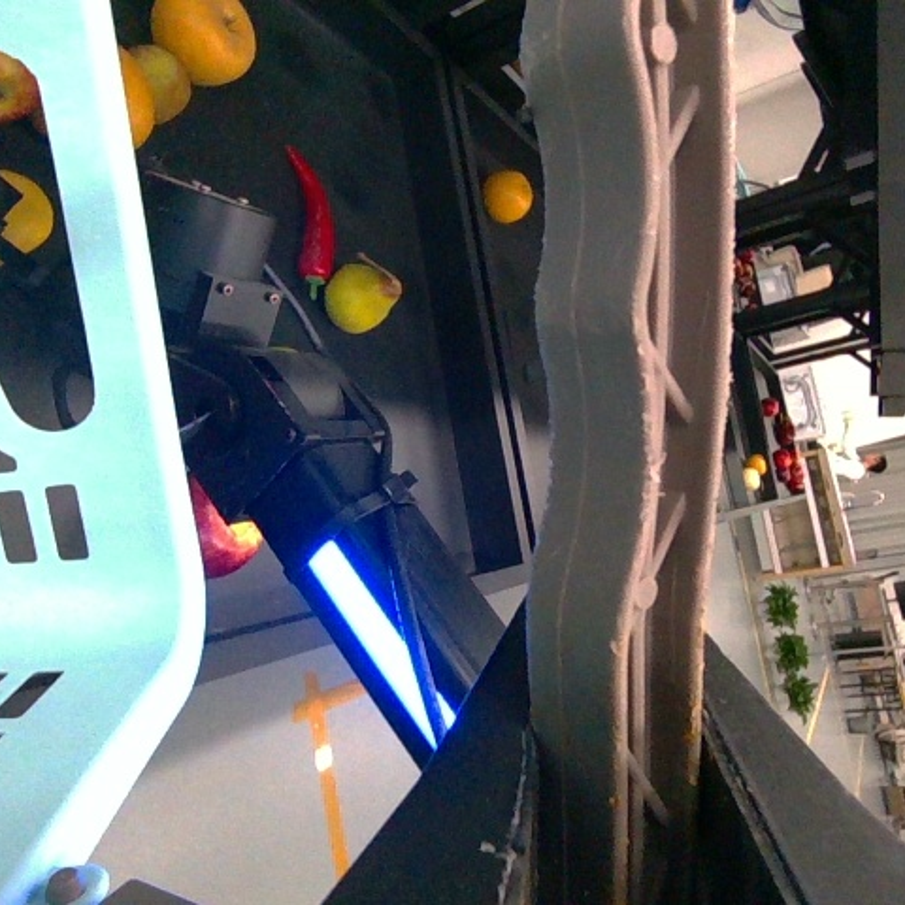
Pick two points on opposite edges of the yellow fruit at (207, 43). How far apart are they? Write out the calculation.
True size ≈ 8.3 cm
Endpoints: (155, 43), (255, 43)
Apparent size = 255 - 155 = 100 px
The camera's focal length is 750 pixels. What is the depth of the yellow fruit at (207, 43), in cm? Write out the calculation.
Depth = focal length × true size / apparent size = 750 × 8.3 / 100 = 62.3 cm
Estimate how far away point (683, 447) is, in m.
0.072
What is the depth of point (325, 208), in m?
0.793
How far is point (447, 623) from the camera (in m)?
0.320
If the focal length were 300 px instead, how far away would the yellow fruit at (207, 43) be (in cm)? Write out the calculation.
Depth = focal length × true size / apparent size = 300 × 8.3 / 100 = 24.9 cm
